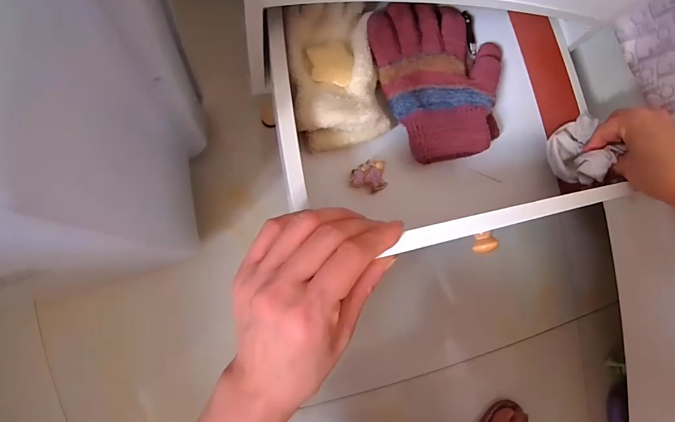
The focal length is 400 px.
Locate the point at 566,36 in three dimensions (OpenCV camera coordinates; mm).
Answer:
(223, -187, 330)

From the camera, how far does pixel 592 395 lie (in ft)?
1.658

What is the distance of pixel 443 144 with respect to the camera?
1.070 ft

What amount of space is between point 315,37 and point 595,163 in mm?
267

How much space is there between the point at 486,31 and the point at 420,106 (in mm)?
153

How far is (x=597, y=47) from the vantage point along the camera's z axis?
35.5 centimetres

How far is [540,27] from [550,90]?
0.072 meters

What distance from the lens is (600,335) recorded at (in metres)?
0.520

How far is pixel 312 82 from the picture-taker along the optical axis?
12.50 inches

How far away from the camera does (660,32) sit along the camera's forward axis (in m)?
0.244

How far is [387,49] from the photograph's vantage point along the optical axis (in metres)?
0.335

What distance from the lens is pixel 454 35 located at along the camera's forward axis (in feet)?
1.177

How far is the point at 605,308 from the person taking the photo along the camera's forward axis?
526 mm

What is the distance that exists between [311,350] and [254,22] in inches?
8.29

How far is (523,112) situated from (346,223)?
0.893 feet

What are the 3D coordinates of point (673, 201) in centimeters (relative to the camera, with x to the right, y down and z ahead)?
(24.0, -1.1, 21.0)

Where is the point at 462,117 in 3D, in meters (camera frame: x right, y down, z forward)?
(0.106, -0.083, 0.327)
